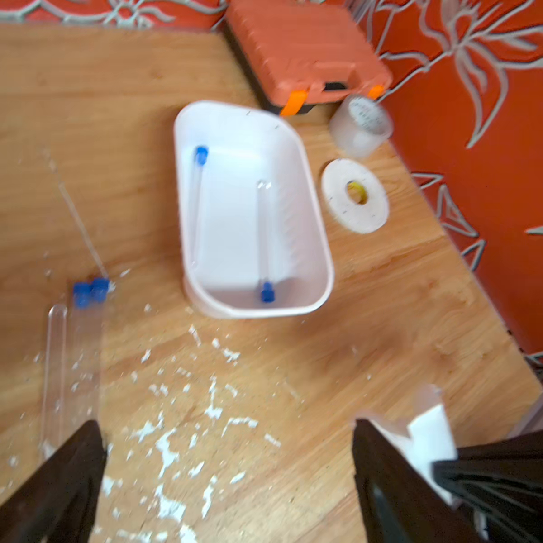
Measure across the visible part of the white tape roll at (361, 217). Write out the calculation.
Physical size: about 12.2 cm
Edge pixels: (328, 164), (380, 227)
Size in the image = sqrt((380 - 328)^2 + (227 - 164)^2) = 82 px
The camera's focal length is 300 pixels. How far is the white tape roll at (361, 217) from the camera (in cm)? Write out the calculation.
Depth = focal length * physical size / size in the image = 300 * 12.2 / 82 = 44.6 cm
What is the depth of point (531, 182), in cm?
48.5
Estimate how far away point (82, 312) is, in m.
0.297
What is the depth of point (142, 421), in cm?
28.0
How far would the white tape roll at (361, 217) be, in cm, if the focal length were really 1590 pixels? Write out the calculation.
Depth = focal length * physical size / size in the image = 1590 * 12.2 / 82 = 236.6 cm
